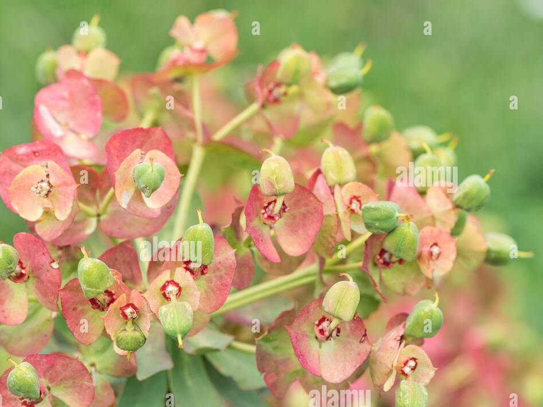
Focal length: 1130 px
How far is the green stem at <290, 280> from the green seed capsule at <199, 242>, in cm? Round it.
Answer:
3
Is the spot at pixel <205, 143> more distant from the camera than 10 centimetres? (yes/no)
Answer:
Yes.
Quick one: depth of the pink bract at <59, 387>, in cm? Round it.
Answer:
19
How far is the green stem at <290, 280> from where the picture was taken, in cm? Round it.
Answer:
20
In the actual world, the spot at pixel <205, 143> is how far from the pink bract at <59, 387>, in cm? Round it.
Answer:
6
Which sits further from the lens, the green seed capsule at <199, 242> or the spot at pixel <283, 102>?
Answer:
spot at pixel <283, 102>
